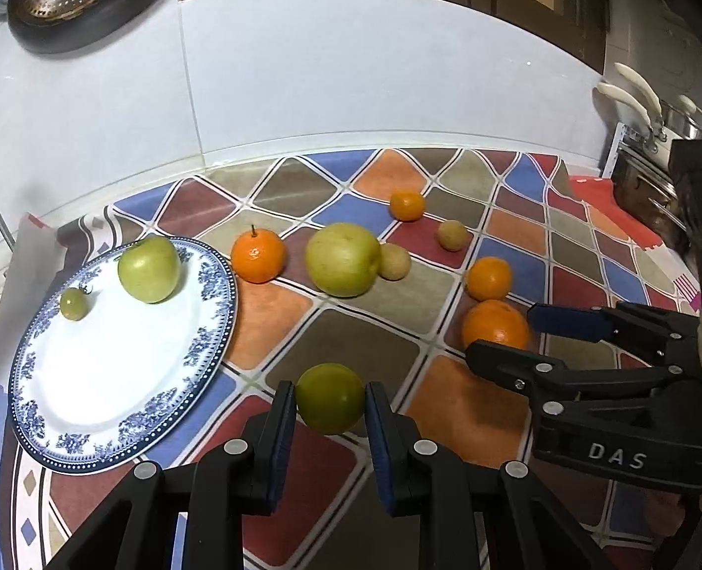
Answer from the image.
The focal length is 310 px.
- the spot at [363, 557] observed depth: 9.3cm
- the spot at [244, 94] z-depth: 26.1cm
- the spot at [97, 472] to the spot at [208, 237] dist: 22.3cm
- sensor-to-spot at [97, 472] distance: 9.5cm
- Euclidean the spot at [202, 242]–the spot at [423, 423]: 21.8cm
